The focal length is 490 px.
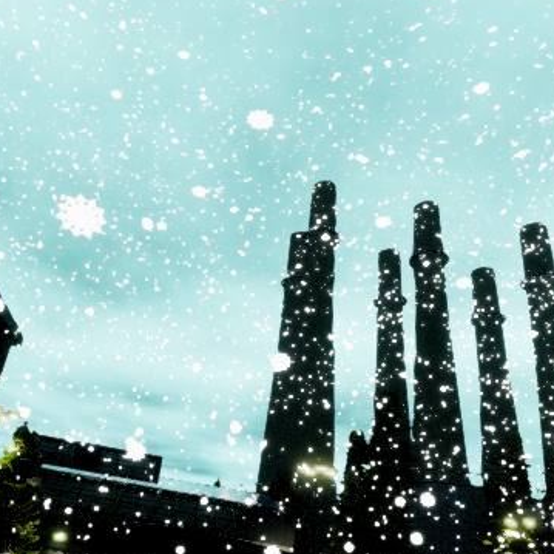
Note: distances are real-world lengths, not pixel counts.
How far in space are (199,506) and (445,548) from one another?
22946 millimetres

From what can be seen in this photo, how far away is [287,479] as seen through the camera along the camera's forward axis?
48.8 m

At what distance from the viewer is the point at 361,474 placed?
46.6m

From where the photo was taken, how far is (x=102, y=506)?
2946cm

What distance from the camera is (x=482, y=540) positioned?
119 feet

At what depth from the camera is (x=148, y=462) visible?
3440cm

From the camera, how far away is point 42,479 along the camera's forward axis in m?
29.4

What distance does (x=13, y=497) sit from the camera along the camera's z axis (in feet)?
82.1

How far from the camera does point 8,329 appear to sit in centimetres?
2890

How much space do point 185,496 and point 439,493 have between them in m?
24.3

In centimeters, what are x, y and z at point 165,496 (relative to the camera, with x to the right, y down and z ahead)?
(-746, 1472, 3069)

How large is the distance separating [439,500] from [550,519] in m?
7.95

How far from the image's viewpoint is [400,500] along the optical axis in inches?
256

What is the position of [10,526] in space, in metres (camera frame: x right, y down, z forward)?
(-14.26, 13.42, 23.24)

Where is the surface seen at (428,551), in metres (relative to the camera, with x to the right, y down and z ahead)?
(12.49, 23.48, 41.64)
